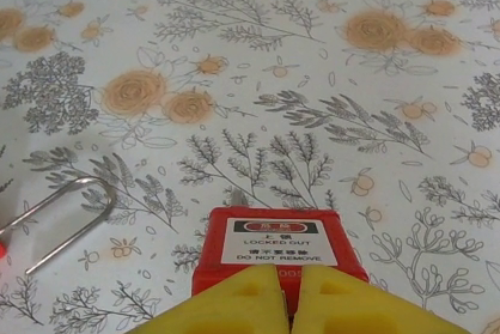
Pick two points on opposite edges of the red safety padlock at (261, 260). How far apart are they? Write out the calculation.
True size ≈ 3.8 cm
Edge pixels: (200, 258), (360, 264)
Size in pixels = √((360 − 200)² + (264 − 258)²) = 160 px
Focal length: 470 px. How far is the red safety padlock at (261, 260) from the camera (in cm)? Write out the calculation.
Depth = focal length × true size / size in pixels = 470 × 3.8 / 160 = 11.2 cm
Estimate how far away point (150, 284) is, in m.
0.226
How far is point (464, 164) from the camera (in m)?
0.260
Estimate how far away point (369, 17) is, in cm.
34.6
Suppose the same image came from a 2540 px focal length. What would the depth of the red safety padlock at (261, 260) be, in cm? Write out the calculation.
Depth = focal length × true size / size in pixels = 2540 × 3.8 / 160 = 60.3 cm
